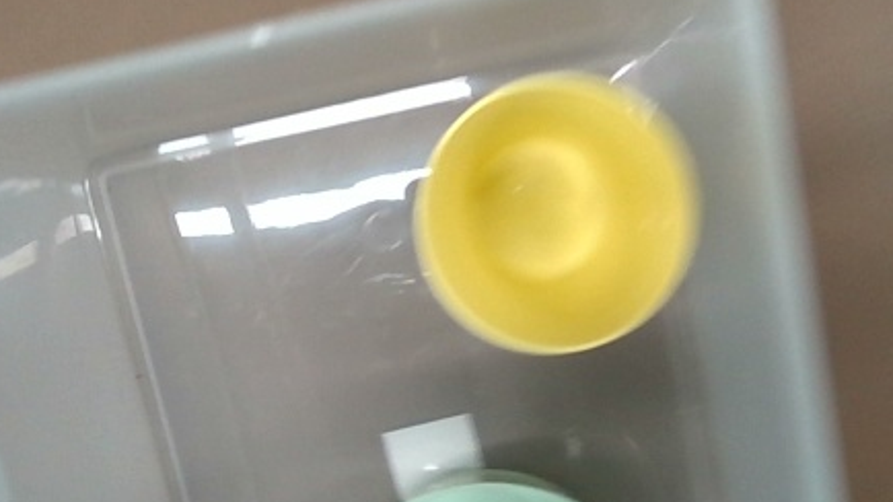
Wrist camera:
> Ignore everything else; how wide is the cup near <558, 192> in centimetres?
7.9 centimetres
